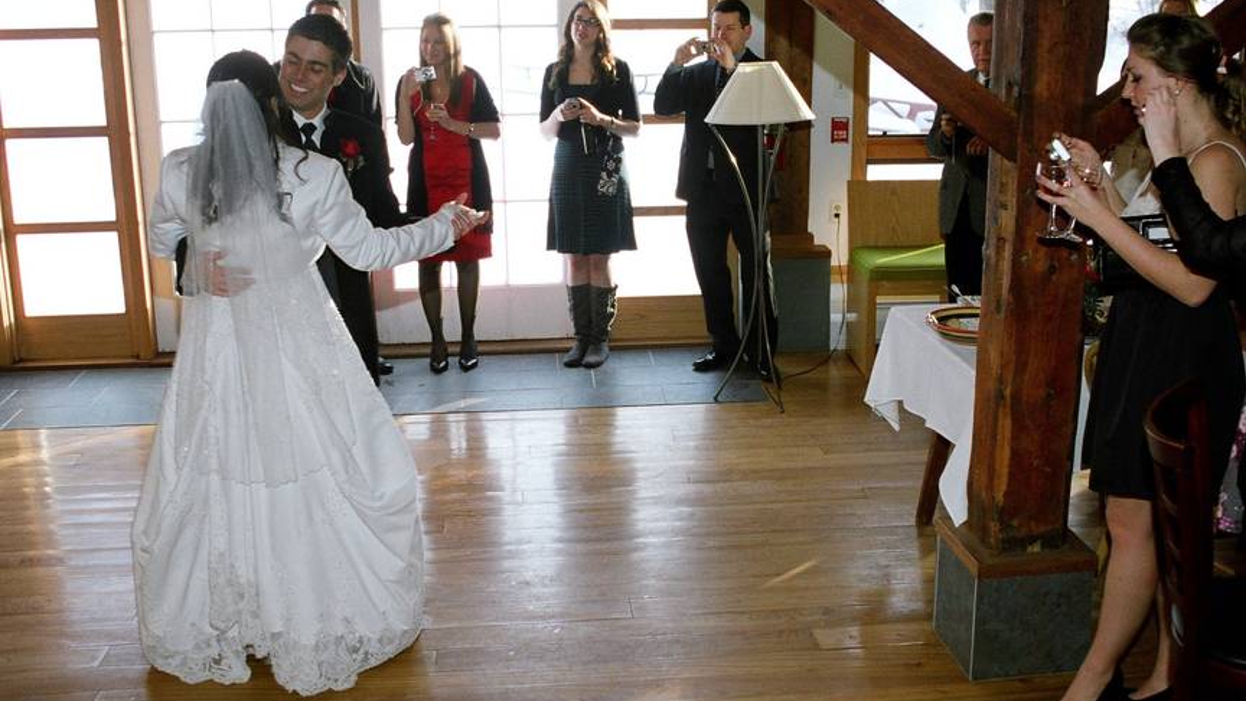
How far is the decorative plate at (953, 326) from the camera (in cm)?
373.2
